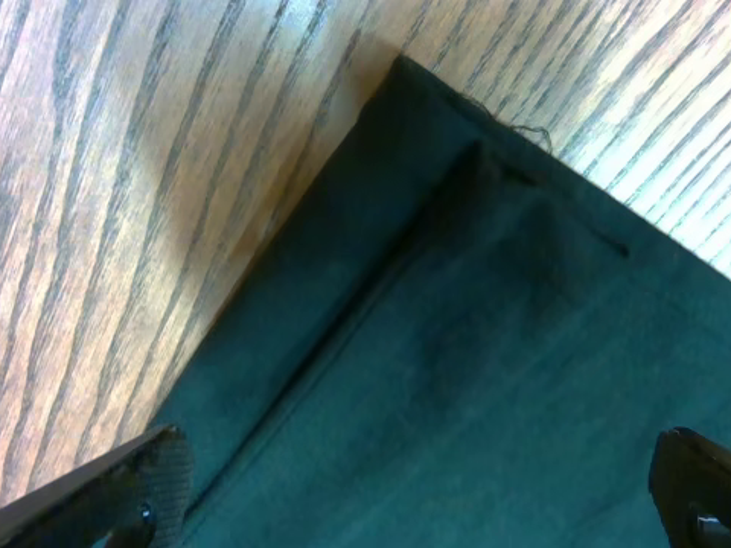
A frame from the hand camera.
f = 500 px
Does the direction the gripper faces take it within 1.2 centimetres of the garment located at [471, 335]?
=> No.
Determine if the end effector, advanced 5.3 centimetres along its pointing direction, would still be short of the garment.
=> Yes.
